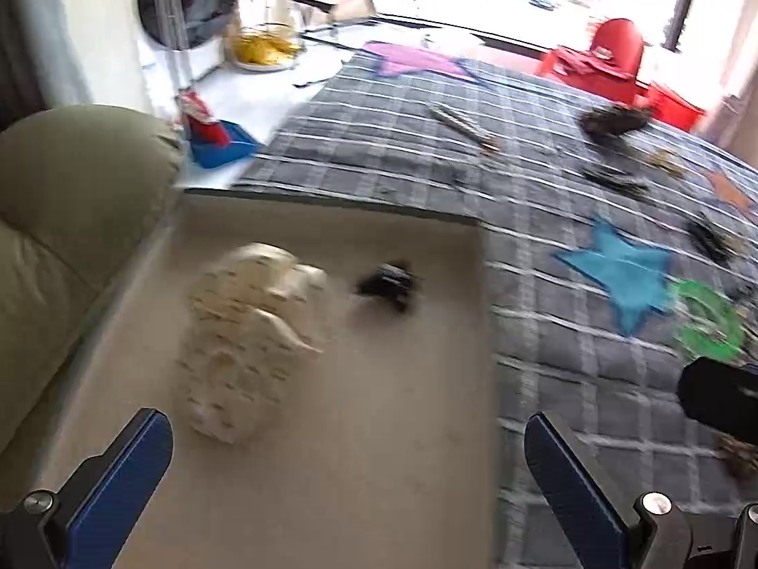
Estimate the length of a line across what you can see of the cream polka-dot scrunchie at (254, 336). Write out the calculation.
Actual size: about 10.4 cm
Edge pixels: (199, 433), (290, 252)
Size in pixels = sqrt((290 - 199)^2 + (433 - 252)^2) = 203 px
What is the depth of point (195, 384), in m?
0.202
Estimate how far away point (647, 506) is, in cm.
6.0
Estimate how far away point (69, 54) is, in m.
0.614
